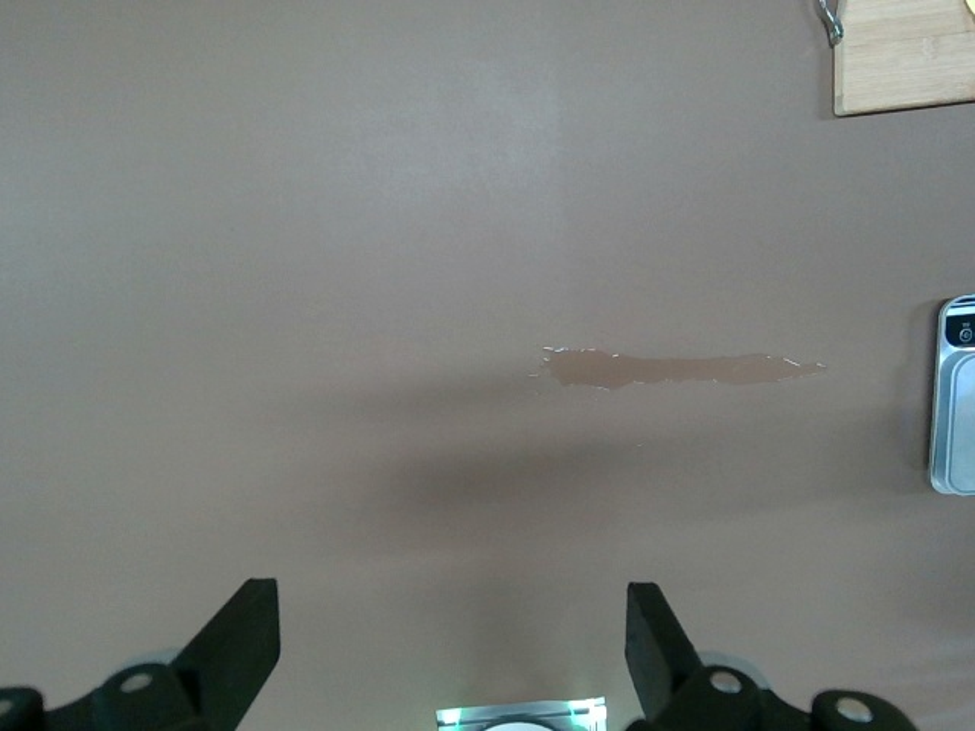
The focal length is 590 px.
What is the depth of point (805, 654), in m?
0.66
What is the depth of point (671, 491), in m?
0.61
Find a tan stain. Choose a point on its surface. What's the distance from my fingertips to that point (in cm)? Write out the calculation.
Where the fingertips would meet: pixel (455, 595), depth: about 16.4 cm
Tan stain: pixel (587, 366), depth: about 58.6 cm
Forward = object depth - fingertip depth = 58.6 - 16.4 = 42.2 cm
Right of the fingertips: about 10.4 cm
Down from the fingertips: about -6.8 cm
Straight-line distance = sqrt(forward^2 + right^2 + down^2) = sqrt(42.2^2 + 10.4^2 + (-6.8)^2) = 44.0 cm
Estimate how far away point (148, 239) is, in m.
0.56
